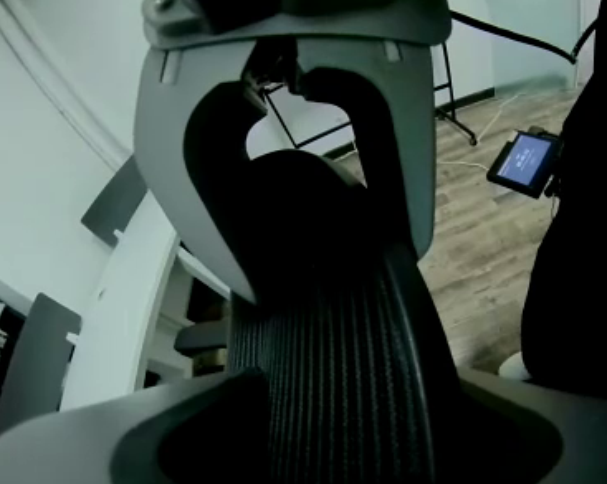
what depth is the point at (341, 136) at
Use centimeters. I'd estimate 203.1 centimeters.
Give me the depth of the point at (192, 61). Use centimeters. About 7.5 centimeters.
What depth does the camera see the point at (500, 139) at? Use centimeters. About 138.8 centimeters from the camera.
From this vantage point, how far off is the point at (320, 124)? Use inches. The depth is 77.4 inches.
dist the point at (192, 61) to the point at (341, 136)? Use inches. I get 85.1 inches.
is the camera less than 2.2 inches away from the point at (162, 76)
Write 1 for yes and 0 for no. 0
